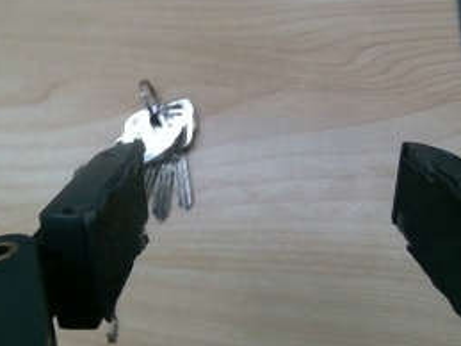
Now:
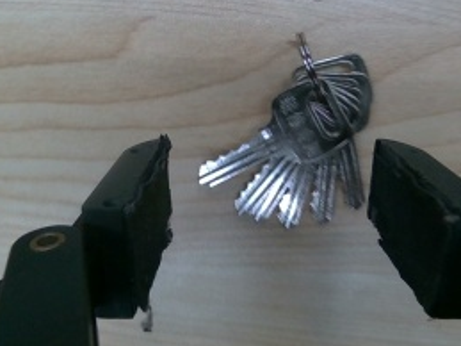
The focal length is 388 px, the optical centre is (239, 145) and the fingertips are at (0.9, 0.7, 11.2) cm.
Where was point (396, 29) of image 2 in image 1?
[214, 89]
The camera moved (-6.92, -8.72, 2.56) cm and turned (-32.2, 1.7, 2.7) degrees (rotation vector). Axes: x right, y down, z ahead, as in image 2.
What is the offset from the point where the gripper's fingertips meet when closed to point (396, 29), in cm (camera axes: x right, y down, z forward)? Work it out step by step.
Same point in image 1: (214, 89)
Lens distortion: small
With the camera's turn undone = (214, 89) rotated by (32.2, -1.7, -2.7) degrees = (183, -184)
Parallax in x = 183 - 396 = -213 px
Pixels from centre = 183 - 239 = -56 px
Depth = (focal length · move right - pixels from centre · move ahead) / parallax = (388 · (-6.92) - (-56) · 2.56) / (-213) = (-2684.96 - (-143.36)) / (-213) = -2541.6 / (-213) = 11.9 cm
Right of the camera = (x - centre x) · depth / focal length = (396 - 239) · 11.9 / 388 = 4.8 cm
Down from the camera = (y - centre y) · depth / focal length = (29 - 145) · 11.9 / 388 = -3.6 cm
From the fingertips = (right, down, depth) - fingertips = (4.8, -3.6, 11.9) - (0.9, 0.7, 11.2) = (3.9, -4.3, 0.7) cm
Between the fingers? no
